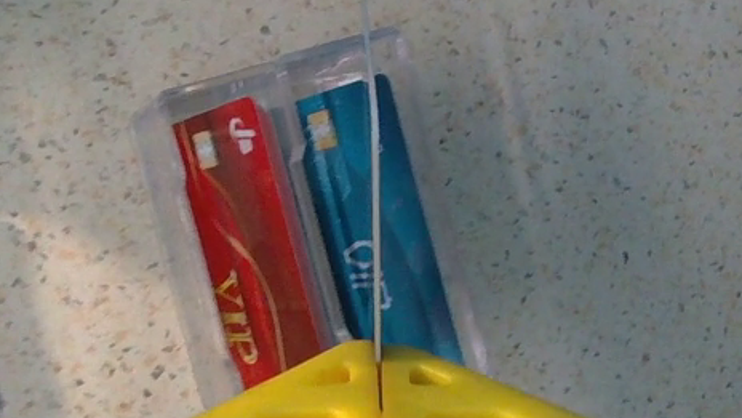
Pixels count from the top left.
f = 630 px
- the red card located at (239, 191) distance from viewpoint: 17.7 centimeters
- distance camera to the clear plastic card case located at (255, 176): 17.6 centimeters
